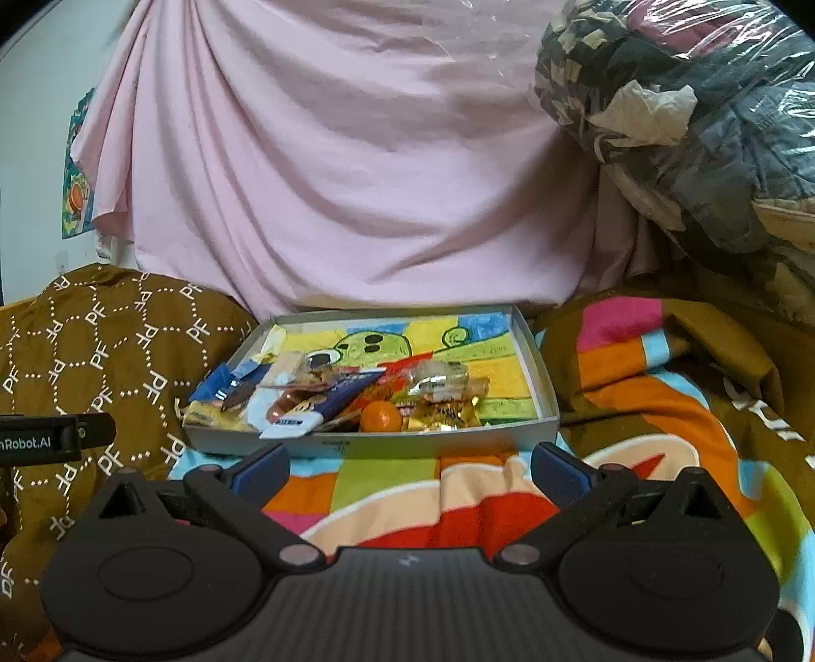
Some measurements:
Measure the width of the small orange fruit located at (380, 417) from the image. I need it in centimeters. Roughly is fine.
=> Probably around 3 cm.
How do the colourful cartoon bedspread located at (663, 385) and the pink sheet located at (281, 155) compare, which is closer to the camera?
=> Pretty sure it's the colourful cartoon bedspread.
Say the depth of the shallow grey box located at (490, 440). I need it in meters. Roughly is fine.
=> 0.29 m.
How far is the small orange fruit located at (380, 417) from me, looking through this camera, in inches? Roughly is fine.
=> It's about 12 in away.
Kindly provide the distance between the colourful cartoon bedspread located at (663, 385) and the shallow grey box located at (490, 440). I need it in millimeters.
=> They're about 164 mm apart.
